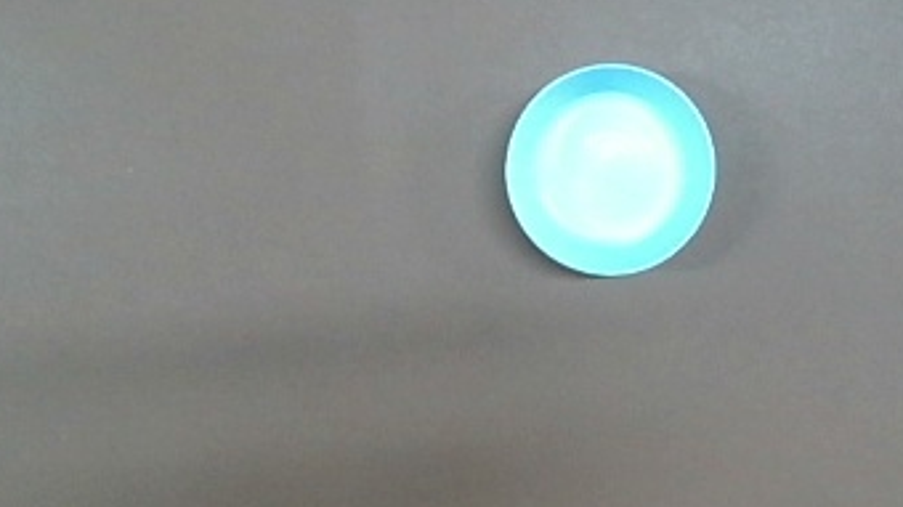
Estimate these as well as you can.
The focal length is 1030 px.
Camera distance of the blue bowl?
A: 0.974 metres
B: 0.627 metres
B
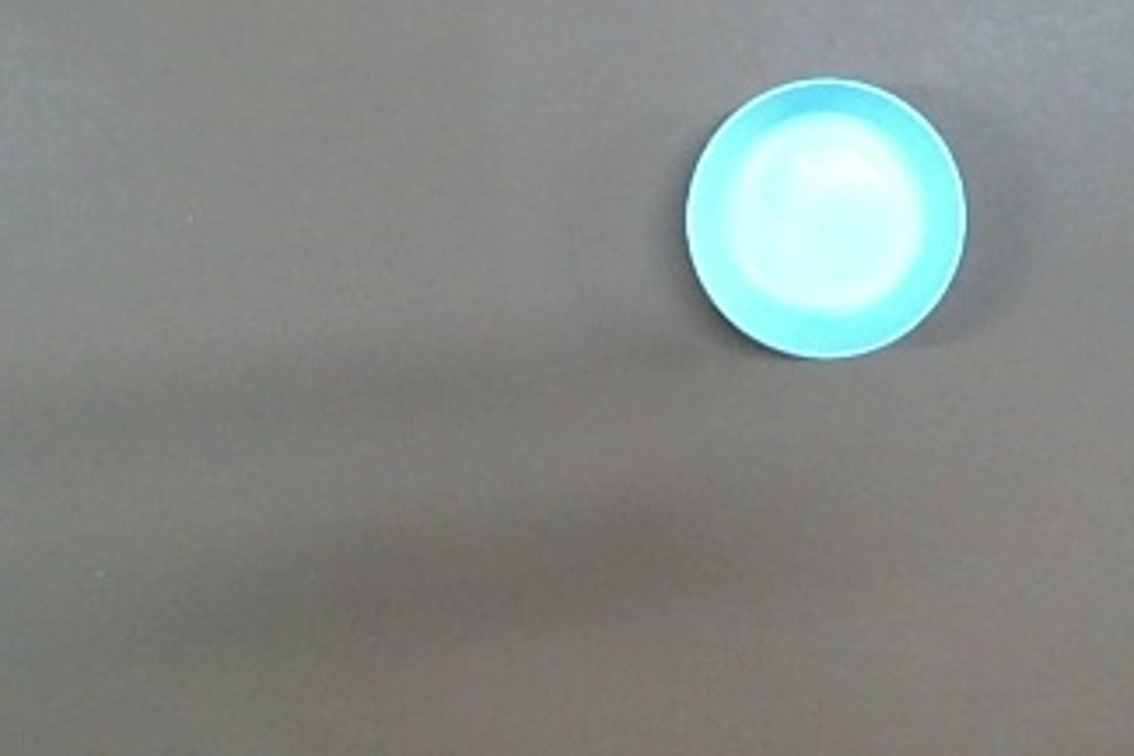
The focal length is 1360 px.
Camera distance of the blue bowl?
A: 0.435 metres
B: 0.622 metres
B
